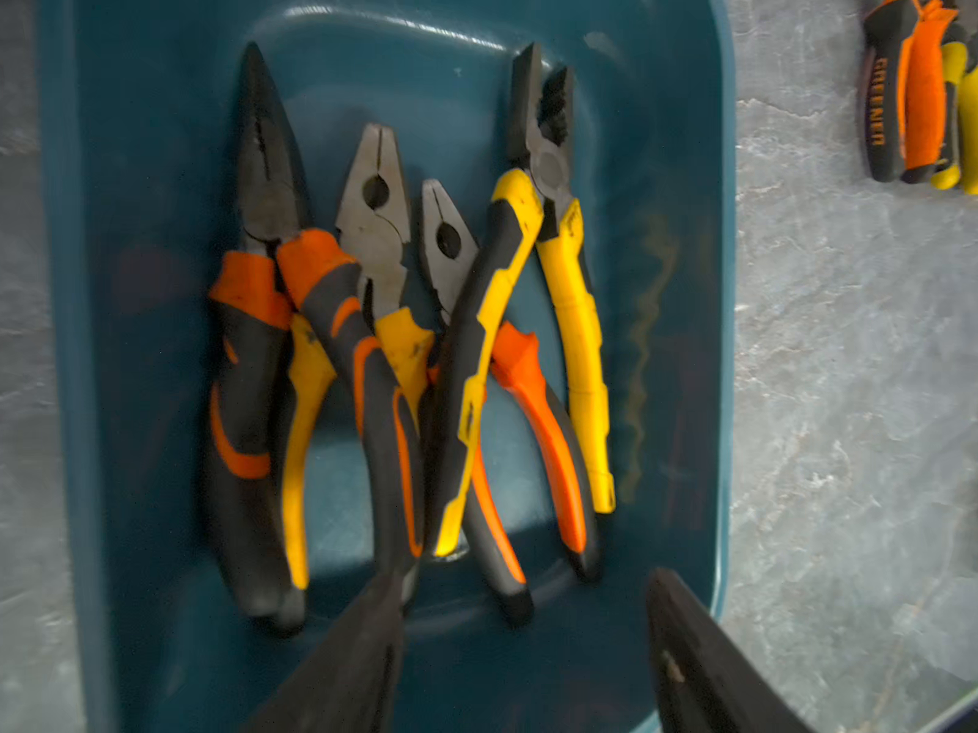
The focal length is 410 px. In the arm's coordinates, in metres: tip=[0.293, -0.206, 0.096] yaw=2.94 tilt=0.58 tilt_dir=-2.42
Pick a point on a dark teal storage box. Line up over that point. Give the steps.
Dark teal storage box: at (139, 62)
Going straight down, the gripper lands at: (460, 511)
Gap right in the image ≈ -0.080 m
Gap up in the image ≈ 0.114 m
Image right, in the arm's axes = (cos(yaw), sin(yaw)) = (cos(2.94), sin(2.94)) = (-0.980, 0.200)
Image up, in the arm's axes = (-sin(yaw), cos(yaw)) = (-0.200, -0.980)
Move = gap right × image right + gap up × image up = -0.080 × (-0.980, 0.200) + 0.114 × (-0.200, -0.980) = (0.056, -0.128) m
New position = tip + move = (0.293, -0.206) + (0.056, -0.128) = (0.349, -0.334) m
Length of the move = √(0.056² + (-0.128)²) = 0.140 m
Lined up before moving (within 0.02 m)? 0.140 ≥ 0.02, so no
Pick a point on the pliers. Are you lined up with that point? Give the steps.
Pliers: at (448, 250)
Going straight down, the gripper lands at: (460, 511)
Gap right in the image ≈ -0.002 m
Gap up in the image ≈ 0.088 m
Image right, in the arm's axes = (cos(yaw), sin(yaw)) = (cos(2.94), sin(2.94)) = (-0.980, 0.200)
Image up, in the arm's axes = (-sin(yaw), cos(yaw)) = (-0.200, -0.980)
Move = gap right × image right + gap up × image up = -0.002 × (-0.980, 0.200) + 0.088 × (-0.200, -0.980) = (-0.016, -0.087) m
New position = tip + move = (0.293, -0.206) + (-0.016, -0.087) = (0.277, -0.293) m
Length of the move = √((-0.016)² + (-0.087)²) = 0.088 m
Lined up (within 0.02 m)? 0.088 ≥ 0.02, so no
